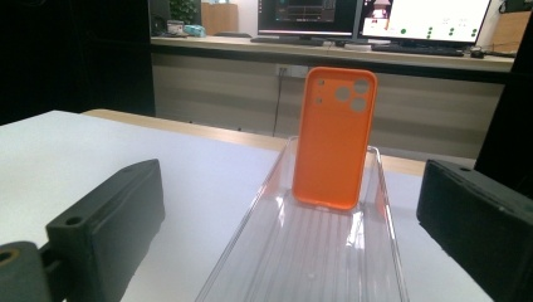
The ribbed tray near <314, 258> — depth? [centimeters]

24.9 centimeters.

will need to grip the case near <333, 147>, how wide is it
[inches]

3.0 inches.

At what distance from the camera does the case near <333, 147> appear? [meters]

0.306 meters.

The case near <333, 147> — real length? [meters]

0.153 meters.

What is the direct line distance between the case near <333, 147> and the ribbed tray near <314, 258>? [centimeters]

12.1 centimeters.

